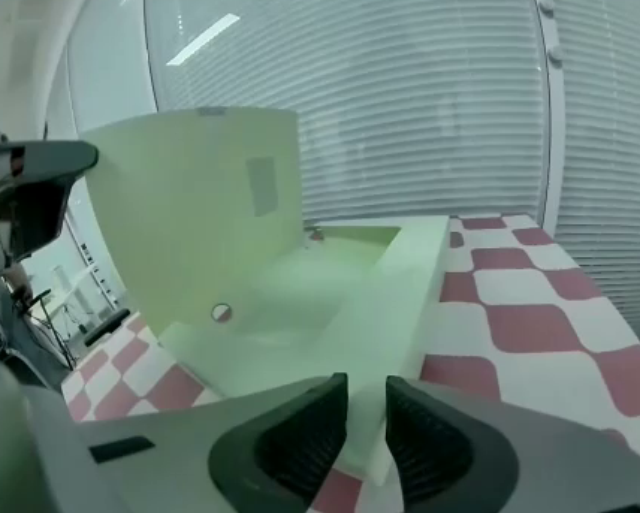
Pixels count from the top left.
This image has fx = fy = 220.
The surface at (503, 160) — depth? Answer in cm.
The camera is 36.5 cm from the surface at (503, 160).

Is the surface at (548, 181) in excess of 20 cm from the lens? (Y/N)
Y

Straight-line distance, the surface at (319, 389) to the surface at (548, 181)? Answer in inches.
It comes to 22.5 in.

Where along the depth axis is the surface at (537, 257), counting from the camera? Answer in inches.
Looks like 9.0 in.

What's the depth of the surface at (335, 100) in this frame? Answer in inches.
Looks like 18.4 in.

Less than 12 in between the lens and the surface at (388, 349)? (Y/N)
Y

